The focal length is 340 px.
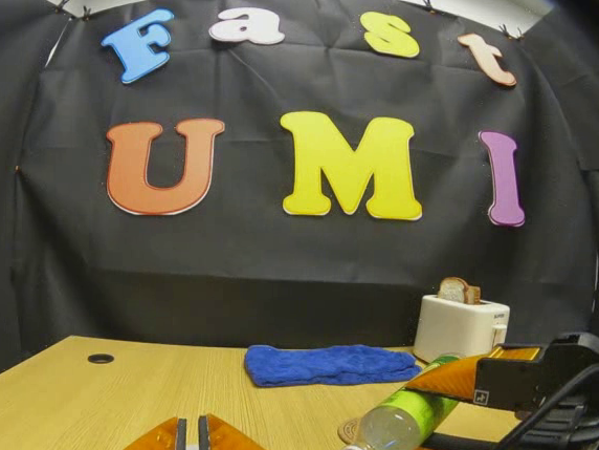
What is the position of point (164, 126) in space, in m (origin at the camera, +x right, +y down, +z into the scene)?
(-0.345, -0.322, 0.840)

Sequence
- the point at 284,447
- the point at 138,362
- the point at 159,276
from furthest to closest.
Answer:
the point at 159,276, the point at 138,362, the point at 284,447

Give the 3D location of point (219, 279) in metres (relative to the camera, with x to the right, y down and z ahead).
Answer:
(-0.181, 0.141, 0.738)

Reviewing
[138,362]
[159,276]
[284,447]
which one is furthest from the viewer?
[159,276]

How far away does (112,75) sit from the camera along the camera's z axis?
0.861 metres

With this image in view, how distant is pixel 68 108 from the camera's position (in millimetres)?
800

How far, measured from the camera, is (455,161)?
86.6cm

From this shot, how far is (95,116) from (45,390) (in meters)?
0.853

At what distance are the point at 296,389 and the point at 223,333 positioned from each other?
28.5 cm

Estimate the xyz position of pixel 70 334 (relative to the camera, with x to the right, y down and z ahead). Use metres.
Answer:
(-0.595, 0.320, 0.687)

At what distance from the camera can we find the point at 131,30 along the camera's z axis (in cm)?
91.3

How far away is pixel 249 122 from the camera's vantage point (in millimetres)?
857

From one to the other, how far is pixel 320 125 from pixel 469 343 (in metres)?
0.665

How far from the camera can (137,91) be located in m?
0.856

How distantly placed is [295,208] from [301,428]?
21.73 inches

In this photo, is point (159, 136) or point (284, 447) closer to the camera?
point (284, 447)

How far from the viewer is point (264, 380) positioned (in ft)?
1.679

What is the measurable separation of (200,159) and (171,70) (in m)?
0.380

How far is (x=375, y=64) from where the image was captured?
36.69 inches

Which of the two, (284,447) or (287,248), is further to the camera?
(287,248)

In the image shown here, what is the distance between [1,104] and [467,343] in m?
1.352

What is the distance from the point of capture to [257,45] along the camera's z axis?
922 mm

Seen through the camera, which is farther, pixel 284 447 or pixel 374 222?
pixel 374 222
